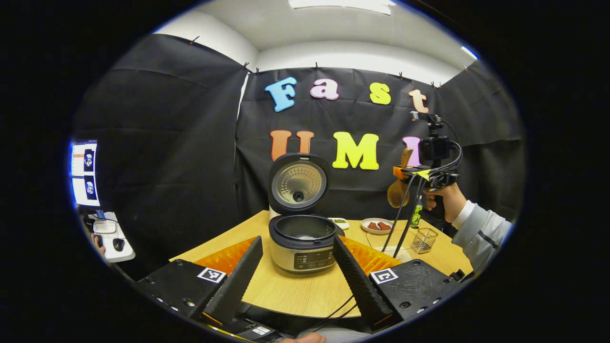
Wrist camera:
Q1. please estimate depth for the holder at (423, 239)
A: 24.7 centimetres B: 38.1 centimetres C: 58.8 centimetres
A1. B

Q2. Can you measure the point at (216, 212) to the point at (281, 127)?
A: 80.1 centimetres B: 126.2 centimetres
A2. A

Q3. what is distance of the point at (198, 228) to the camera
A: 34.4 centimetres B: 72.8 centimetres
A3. B

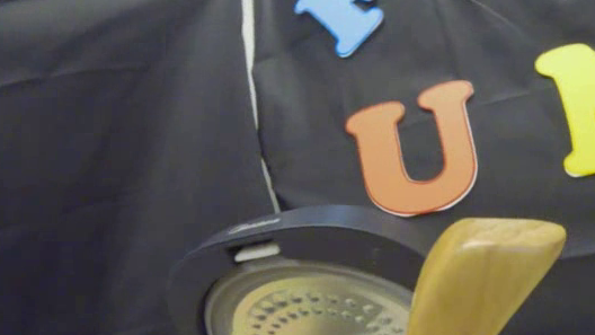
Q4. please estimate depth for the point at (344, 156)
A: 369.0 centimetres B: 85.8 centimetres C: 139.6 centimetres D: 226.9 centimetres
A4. B

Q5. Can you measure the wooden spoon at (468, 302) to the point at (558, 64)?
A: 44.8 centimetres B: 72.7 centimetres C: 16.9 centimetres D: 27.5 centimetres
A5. B

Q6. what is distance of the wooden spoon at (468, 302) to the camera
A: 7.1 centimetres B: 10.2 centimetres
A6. A

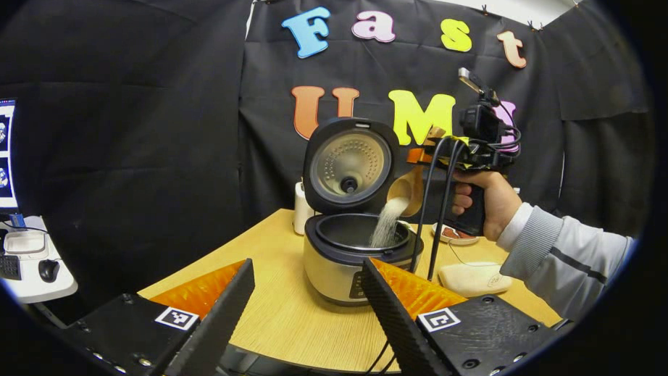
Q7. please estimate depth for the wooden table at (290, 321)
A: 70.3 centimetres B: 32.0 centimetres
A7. B

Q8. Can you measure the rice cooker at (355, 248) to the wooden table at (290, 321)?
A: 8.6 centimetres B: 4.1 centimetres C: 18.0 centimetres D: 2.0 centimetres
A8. C

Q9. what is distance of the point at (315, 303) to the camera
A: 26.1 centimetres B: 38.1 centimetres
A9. B

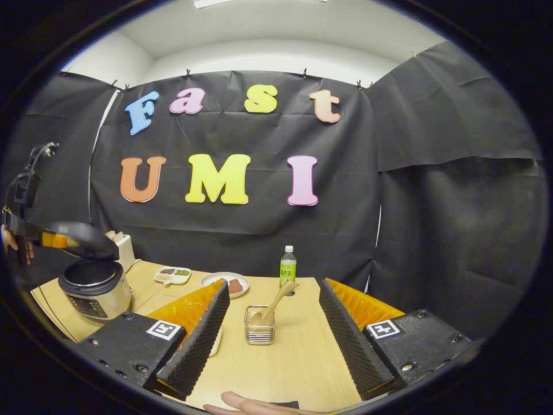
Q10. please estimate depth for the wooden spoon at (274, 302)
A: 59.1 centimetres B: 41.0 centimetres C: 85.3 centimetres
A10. B

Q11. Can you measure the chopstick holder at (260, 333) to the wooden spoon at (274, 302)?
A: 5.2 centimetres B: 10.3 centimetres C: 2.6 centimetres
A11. B

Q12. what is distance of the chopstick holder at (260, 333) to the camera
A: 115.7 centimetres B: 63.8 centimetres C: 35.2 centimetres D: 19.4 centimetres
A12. C

